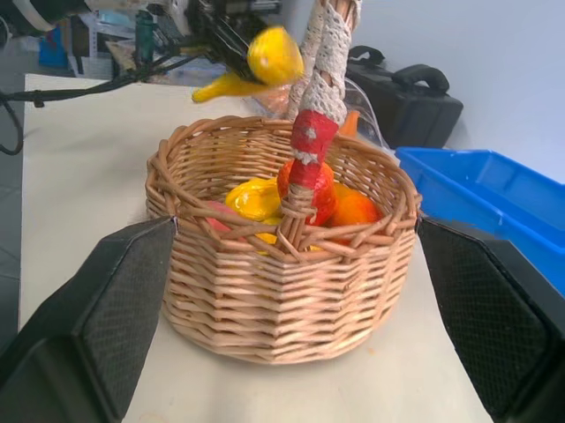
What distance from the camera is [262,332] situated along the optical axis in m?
0.21

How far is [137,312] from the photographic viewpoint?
0.07 meters

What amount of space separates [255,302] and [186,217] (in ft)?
0.20

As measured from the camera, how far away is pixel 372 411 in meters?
0.22

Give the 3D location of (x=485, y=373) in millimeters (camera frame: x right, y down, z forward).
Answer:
(42, 33, 68)

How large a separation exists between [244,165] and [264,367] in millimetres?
194

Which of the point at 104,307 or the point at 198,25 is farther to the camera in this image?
the point at 198,25

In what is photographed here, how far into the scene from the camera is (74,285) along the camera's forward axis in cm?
6.2

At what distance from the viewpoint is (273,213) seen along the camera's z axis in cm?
30.3

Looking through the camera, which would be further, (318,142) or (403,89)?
(403,89)

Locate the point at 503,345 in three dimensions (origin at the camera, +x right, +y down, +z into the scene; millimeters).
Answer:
(42, 25, 64)

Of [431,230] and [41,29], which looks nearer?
[431,230]

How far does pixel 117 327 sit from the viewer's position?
0.209 ft

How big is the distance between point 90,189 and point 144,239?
1.139ft

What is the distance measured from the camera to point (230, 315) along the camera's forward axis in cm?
20.2

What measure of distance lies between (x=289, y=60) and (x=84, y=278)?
8.60 inches

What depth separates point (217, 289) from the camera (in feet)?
0.63

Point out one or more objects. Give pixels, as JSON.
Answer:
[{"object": "banana", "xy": [265, 57]}]
